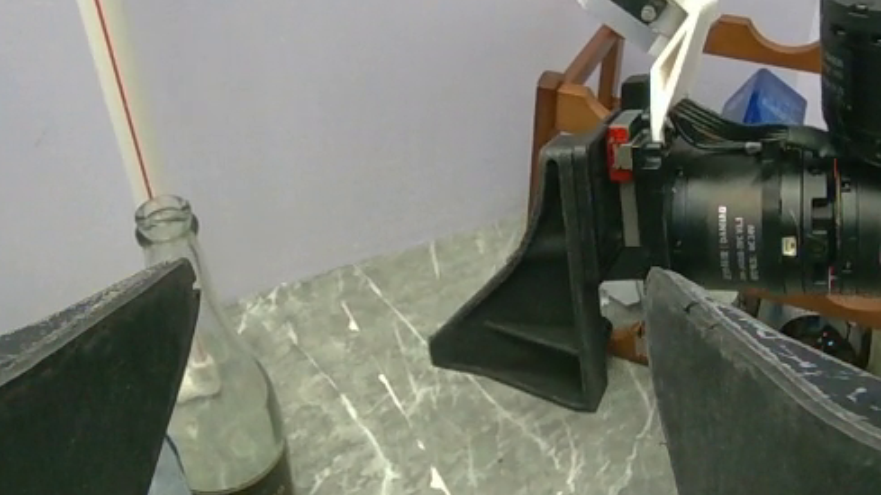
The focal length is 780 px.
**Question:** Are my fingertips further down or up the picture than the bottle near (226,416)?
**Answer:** Up.

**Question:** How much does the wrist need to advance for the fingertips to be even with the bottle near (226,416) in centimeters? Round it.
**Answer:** 11 cm.

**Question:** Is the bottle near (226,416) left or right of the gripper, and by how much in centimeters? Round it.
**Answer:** Left: 13 cm.

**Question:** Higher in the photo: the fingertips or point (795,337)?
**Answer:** The fingertips.

